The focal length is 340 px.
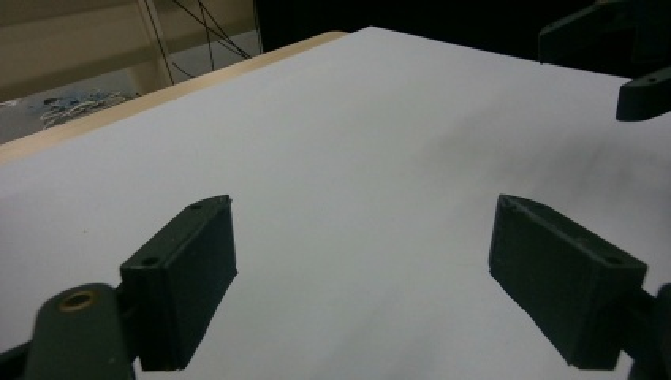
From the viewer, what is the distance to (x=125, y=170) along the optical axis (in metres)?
0.320

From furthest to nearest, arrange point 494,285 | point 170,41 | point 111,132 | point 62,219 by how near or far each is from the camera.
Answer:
1. point 170,41
2. point 111,132
3. point 62,219
4. point 494,285

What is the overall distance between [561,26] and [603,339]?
0.246m

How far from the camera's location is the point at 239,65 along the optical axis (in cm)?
56.2

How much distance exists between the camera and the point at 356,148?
341 millimetres

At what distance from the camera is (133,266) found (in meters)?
0.065

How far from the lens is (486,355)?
0.608 feet

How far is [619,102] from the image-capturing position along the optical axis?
184 millimetres

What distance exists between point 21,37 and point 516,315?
158.6 cm

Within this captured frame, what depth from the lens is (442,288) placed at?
0.712 feet

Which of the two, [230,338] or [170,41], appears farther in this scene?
[170,41]

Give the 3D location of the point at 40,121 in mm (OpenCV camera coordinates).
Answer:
(-1459, -342, 1681)

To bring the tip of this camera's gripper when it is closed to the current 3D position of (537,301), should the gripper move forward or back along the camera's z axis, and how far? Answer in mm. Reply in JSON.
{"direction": "back", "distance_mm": 32}

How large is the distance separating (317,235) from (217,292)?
16.9cm

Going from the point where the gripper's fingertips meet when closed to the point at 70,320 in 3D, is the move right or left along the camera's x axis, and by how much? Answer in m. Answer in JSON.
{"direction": "left", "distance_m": 0.054}

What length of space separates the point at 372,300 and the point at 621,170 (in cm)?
26.0

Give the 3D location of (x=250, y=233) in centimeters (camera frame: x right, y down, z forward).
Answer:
(-6.4, 3.2, 25.7)

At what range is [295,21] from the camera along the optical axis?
1.331m

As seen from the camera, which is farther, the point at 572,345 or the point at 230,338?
the point at 230,338

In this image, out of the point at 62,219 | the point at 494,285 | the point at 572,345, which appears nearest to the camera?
the point at 572,345

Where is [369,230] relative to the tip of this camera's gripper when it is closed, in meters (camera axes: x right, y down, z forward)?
(0.016, 0.022, 0.143)

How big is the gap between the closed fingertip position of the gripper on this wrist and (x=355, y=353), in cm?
11.1

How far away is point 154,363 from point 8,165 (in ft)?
1.266

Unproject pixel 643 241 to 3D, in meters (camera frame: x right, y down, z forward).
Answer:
(0.218, 0.036, 0.242)

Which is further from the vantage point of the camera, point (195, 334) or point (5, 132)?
point (5, 132)

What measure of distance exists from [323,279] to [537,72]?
1.432 ft

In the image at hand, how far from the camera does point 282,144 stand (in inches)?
13.68
